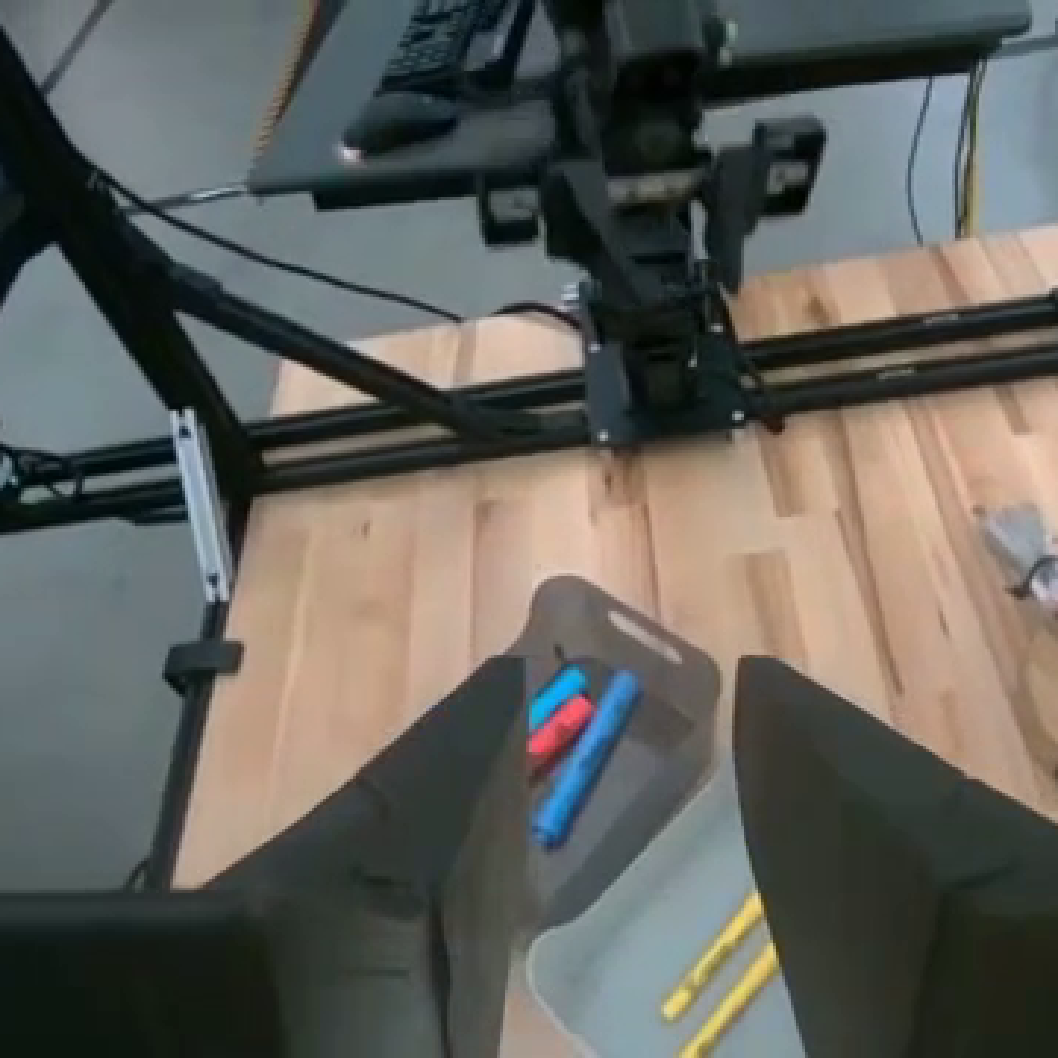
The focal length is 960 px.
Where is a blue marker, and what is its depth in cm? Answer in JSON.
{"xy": [577, 777], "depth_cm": 59.3}
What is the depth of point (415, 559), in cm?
74.4
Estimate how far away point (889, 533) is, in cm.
68.1
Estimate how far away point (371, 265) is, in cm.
241.5
